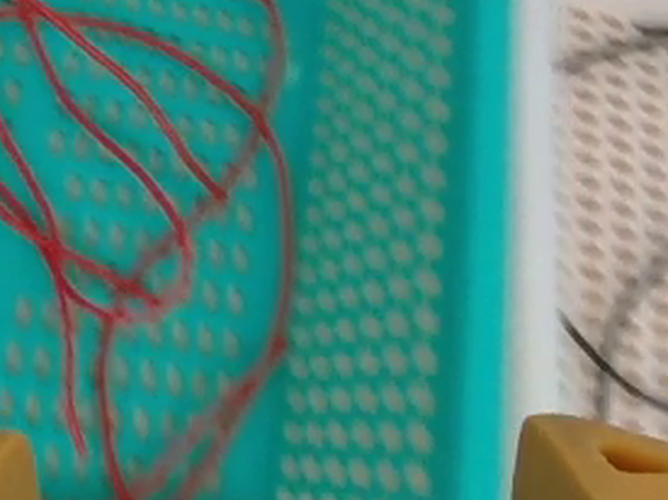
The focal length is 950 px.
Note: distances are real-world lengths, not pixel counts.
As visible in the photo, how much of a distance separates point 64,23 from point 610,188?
229 millimetres

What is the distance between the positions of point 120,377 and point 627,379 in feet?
0.640

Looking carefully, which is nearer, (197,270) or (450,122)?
(450,122)

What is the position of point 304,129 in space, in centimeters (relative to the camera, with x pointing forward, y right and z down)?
(35.5, -1.1, -4.5)

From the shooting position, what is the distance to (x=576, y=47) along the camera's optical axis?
40.7 cm

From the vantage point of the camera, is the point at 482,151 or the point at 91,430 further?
the point at 91,430

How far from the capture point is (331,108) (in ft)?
1.132

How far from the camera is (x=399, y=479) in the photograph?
0.269 m

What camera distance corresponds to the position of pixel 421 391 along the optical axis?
26.8 cm

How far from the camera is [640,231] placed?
0.400 meters

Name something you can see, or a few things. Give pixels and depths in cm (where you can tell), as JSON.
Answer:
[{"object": "teal basket", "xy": [392, 27], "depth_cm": 31.8}, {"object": "red cable", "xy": [129, 282]}]

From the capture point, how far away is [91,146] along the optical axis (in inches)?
13.03

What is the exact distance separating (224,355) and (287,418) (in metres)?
0.030

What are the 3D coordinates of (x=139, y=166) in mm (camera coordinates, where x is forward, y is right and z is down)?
(327, -68, -29)

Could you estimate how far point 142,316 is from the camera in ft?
1.069

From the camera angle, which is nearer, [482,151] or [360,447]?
[482,151]

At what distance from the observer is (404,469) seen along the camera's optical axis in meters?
0.267

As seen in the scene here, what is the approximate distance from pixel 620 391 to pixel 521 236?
14.0 cm
